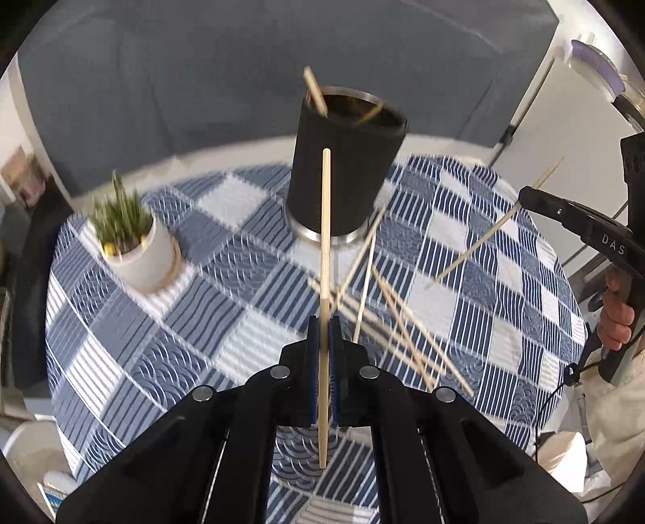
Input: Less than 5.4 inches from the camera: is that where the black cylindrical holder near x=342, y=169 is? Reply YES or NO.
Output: NO
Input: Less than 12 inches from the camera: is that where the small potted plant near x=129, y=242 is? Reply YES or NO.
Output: YES
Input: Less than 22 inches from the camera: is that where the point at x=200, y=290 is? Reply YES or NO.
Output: YES
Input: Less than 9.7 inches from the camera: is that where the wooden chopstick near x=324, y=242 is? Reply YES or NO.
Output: YES
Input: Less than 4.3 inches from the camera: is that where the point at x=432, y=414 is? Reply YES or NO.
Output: YES
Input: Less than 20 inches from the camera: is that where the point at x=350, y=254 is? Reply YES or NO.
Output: YES
